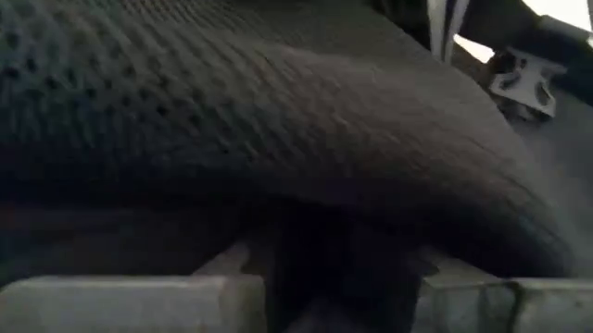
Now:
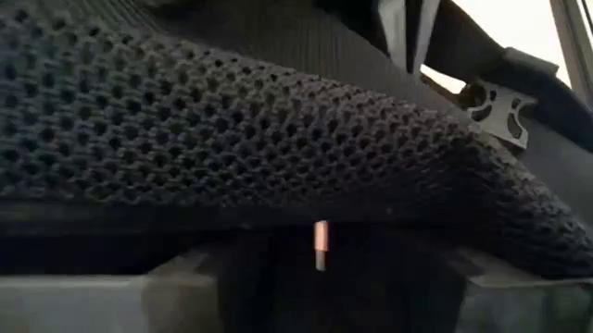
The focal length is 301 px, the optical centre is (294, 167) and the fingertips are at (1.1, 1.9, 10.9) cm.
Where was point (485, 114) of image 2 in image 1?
[513, 82]
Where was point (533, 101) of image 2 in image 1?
[562, 70]
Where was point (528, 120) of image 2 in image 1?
[557, 89]
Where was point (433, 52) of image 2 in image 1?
[467, 22]
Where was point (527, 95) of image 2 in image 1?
[557, 64]
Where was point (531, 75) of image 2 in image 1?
[563, 43]
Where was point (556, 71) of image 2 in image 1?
[587, 38]
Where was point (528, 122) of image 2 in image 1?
[557, 91]
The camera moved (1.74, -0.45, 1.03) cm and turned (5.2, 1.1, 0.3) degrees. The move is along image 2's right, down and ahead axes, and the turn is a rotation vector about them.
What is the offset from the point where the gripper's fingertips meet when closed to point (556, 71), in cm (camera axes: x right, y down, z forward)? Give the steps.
Same point in image 1: (587, 38)
Lens distortion: small, but there's too little parallax to triangulate reliably
Depth ≈ 13.9 cm
Right of the camera = (x - centre x) · depth / focal length = (556 - 294) · 13.9 / 301 = 12.1 cm
Down from the camera = (y - centre y) · depth / focal length = (71 - 167) · 13.9 / 301 = -4.4 cm
From the fingertips = (right, down, depth) - fingertips = (12.1, -4.4, 13.9) - (1.1, 1.9, 10.9) = (11.0, -6.3, 3.0) cm
Between the fingers? no
